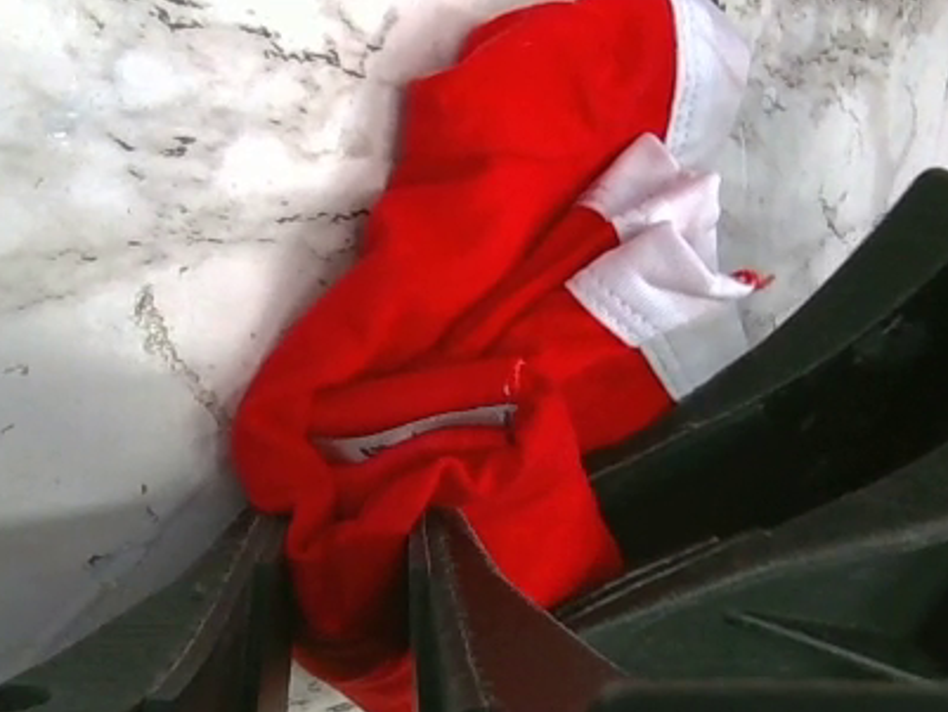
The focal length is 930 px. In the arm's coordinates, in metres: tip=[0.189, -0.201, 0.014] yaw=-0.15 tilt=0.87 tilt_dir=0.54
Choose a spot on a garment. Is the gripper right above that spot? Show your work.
Garment: at (533, 303)
Where the gripper would land: (348, 521)
Offset right in the picture ≈ 0.035 m
Offset up in the picture ≈ 0.031 m
Picture right, in the arm's axes = (cos(yaw), sin(yaw)) = (cos(-0.15), sin(-0.15)) = (0.989, -0.149)
Picture up, in the arm's axes = (-sin(yaw), cos(yaw)) = (0.149, 0.989)
Move = offset right × picture right + offset up × picture up = 0.035 × (0.989, -0.149) + 0.031 × (0.149, 0.989) = (0.039, 0.025) m
Target = tip + move = (0.189, -0.201) + (0.039, 0.025) = (0.228, -0.176) m
Distance to move = √(0.039² + 0.025²) = 0.046 m
Lined up (within 0.02 m)? 0.046 ≥ 0.02, so no
